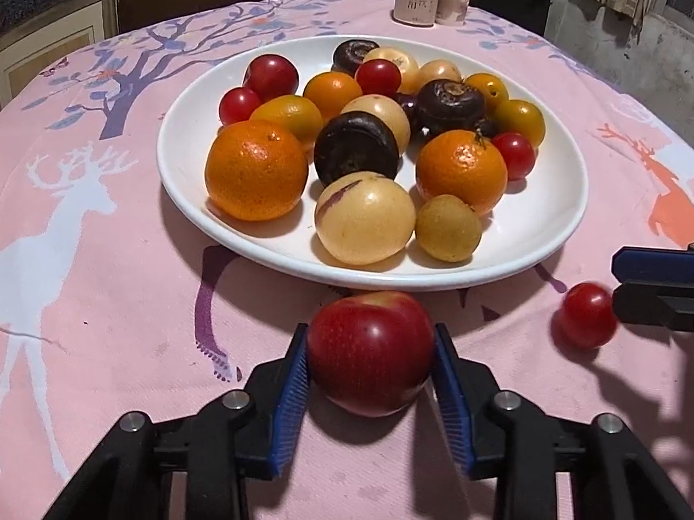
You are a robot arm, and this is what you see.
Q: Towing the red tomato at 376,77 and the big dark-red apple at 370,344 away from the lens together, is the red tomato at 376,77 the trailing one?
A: no
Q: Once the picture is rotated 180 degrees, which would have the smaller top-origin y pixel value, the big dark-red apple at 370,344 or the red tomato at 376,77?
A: the big dark-red apple
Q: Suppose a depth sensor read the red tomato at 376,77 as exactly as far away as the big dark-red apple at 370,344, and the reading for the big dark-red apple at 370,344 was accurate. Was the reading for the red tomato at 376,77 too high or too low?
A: too low
